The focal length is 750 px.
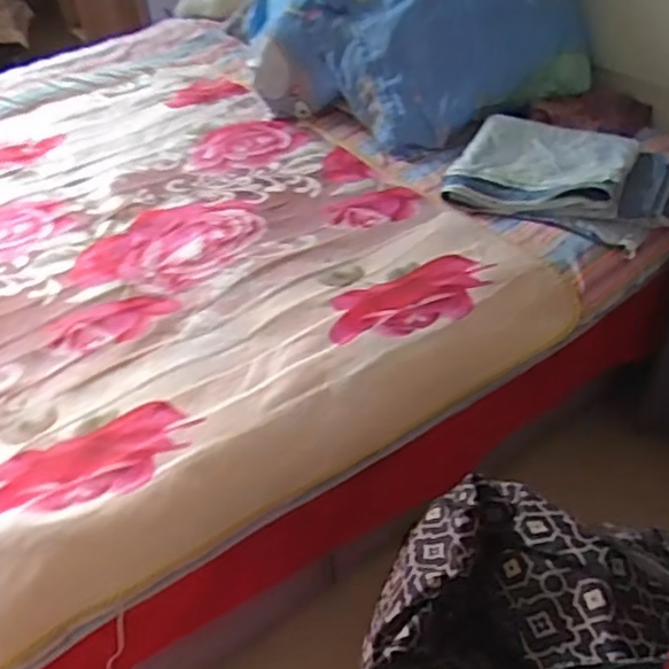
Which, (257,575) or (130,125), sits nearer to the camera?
(257,575)

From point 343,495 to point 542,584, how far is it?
426mm

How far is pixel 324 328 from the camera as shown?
4.303 feet

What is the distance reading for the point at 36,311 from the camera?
4.612 feet

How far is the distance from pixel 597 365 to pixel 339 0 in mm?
1087

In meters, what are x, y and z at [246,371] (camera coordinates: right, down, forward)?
(-0.149, 0.062, 1.256)

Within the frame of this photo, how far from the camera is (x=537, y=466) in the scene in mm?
1838

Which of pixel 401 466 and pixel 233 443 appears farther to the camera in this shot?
pixel 401 466

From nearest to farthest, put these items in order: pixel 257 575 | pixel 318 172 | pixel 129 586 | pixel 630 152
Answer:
pixel 129 586 < pixel 257 575 < pixel 630 152 < pixel 318 172

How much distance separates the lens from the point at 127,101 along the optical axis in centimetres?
210.8

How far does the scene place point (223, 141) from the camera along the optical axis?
187.0 centimetres

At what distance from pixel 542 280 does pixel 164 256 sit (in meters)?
0.743

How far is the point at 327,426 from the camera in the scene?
1177 mm

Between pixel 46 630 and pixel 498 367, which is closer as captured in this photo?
pixel 46 630

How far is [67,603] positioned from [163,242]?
78.4 centimetres

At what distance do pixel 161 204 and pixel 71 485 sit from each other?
784mm

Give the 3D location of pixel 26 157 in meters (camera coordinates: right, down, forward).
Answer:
(-0.766, -0.440, 1.851)

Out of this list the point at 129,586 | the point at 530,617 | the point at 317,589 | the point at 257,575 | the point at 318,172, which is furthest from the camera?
the point at 318,172

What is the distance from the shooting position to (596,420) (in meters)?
1.821

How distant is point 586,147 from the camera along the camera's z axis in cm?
161.5

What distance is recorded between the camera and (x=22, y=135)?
205.1 cm

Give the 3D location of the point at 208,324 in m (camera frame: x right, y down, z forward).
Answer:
(-0.230, -0.019, 1.357)

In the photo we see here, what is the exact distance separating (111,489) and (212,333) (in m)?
0.368
